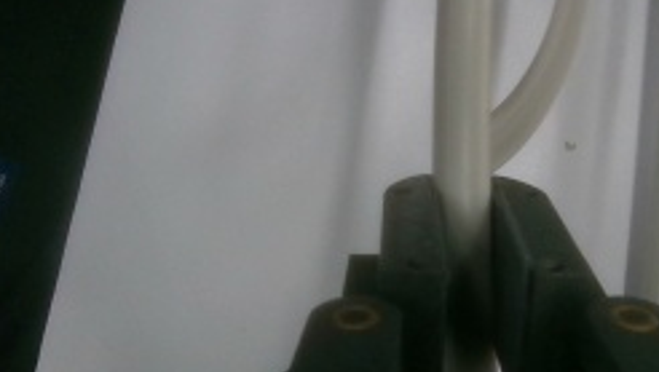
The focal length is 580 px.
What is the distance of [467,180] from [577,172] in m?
0.089

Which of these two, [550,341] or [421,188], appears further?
[421,188]

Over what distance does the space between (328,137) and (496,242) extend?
0.093 metres

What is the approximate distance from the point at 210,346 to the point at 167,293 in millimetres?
20

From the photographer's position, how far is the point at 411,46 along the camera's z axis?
0.175 m

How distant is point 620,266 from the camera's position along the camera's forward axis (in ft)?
0.512

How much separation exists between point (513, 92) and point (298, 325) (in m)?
0.091

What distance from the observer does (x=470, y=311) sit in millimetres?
89

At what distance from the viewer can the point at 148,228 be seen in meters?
0.177

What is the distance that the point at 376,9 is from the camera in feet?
0.583

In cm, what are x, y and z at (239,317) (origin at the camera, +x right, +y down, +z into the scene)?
(-2.5, 3.7, 16.9)

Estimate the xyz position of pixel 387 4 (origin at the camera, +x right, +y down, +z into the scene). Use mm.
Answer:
(18, -56, 178)

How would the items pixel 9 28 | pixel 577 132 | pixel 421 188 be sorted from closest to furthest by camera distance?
1. pixel 421 188
2. pixel 577 132
3. pixel 9 28

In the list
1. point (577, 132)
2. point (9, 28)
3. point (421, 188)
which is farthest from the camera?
point (9, 28)

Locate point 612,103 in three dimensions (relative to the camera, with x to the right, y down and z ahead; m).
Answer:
(0.084, -0.025, 0.163)

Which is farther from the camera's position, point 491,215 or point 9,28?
point 9,28

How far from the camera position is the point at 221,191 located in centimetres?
17.6

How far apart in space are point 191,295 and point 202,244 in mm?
15

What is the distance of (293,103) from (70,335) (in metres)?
0.091

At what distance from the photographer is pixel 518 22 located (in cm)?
17.1

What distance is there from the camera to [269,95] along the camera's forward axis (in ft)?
0.585

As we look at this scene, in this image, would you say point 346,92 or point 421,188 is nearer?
point 421,188

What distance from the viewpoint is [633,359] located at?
5.7cm
